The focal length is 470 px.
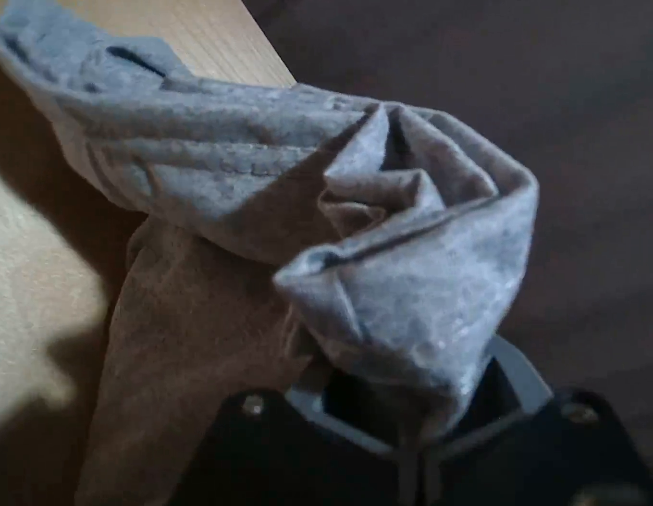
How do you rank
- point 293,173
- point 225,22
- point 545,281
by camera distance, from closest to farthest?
point 293,173 → point 225,22 → point 545,281

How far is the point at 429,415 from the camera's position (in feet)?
0.286

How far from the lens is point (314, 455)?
7.3 centimetres

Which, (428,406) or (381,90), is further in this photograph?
(381,90)

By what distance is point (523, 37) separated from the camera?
2.197 feet

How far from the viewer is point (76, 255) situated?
17.6 centimetres

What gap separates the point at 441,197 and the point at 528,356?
1.109 m

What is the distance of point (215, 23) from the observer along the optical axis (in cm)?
26.1

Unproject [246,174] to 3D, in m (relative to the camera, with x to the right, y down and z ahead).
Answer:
(-0.023, -0.021, 0.131)

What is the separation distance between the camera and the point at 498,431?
0.074 m

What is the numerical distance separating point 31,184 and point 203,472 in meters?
0.141

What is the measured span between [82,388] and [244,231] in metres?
0.085

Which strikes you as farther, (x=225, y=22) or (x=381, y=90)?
(x=381, y=90)

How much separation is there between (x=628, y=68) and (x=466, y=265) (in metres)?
0.760

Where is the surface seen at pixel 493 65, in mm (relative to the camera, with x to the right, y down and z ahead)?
(271, -312, 717)

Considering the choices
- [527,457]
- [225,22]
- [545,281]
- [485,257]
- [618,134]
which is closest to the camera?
[527,457]

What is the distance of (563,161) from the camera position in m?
0.767

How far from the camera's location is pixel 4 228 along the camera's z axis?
0.527 feet

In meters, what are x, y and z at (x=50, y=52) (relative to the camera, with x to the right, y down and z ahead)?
(-0.093, -0.063, 0.150)

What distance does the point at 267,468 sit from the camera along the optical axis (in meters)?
0.072

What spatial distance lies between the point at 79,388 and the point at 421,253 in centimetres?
13.6

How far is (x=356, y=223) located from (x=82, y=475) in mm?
124

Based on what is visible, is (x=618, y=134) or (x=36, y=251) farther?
(x=618, y=134)
